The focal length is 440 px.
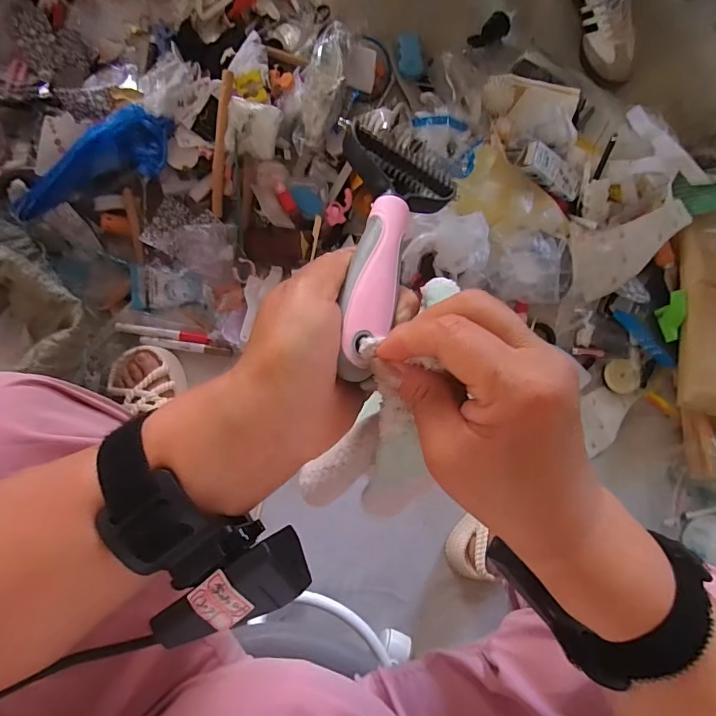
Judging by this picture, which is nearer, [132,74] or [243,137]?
[243,137]

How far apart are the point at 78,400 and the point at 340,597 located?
20.43 inches

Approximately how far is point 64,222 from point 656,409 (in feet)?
3.243

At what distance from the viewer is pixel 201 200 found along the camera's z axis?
2.194ft

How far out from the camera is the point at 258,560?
7.58 inches

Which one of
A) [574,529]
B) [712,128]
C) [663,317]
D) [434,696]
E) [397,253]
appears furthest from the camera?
[712,128]

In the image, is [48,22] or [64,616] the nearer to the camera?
[64,616]

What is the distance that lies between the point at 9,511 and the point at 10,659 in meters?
0.059

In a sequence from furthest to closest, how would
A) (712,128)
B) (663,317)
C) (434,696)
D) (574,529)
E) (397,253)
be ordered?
(712,128) → (663,317) → (434,696) → (397,253) → (574,529)

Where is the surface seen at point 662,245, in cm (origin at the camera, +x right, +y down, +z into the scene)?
(47.1, -17.4, 68.3)

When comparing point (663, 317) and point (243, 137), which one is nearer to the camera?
point (243, 137)

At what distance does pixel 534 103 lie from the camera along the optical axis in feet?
2.333

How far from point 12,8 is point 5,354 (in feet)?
2.029

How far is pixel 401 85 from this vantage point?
0.761 meters

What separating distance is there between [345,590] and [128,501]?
575mm

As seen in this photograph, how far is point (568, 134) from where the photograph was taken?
2.263ft

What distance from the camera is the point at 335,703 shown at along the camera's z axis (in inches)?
12.18

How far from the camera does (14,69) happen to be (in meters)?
0.692

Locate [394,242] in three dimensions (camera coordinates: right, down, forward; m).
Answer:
(0.020, -0.063, 0.242)

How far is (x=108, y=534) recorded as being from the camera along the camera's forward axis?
6.87 inches

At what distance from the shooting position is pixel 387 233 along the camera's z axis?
242mm

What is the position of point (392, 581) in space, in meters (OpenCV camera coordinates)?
(0.056, 0.362, 0.712)

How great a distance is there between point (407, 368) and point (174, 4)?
0.867 metres
